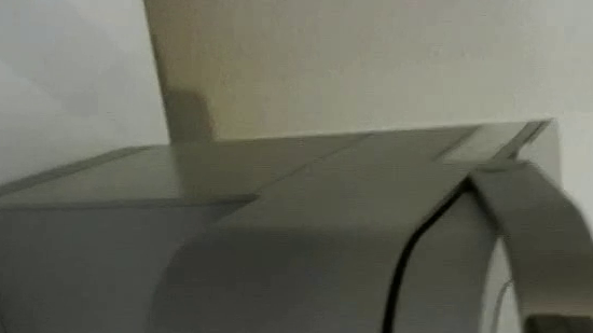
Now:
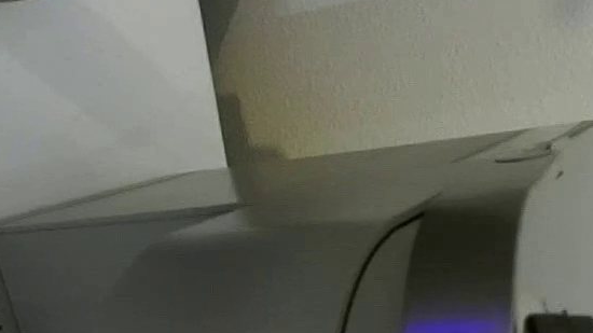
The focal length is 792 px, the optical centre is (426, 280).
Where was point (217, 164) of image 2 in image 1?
[163, 129]
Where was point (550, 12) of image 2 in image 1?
out of view
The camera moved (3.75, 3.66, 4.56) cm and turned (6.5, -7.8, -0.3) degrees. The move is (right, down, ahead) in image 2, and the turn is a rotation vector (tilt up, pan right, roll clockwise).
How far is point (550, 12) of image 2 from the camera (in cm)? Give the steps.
Match in image 1: out of view, so can't triangulate
Depth by eye ≈ 71.5 cm
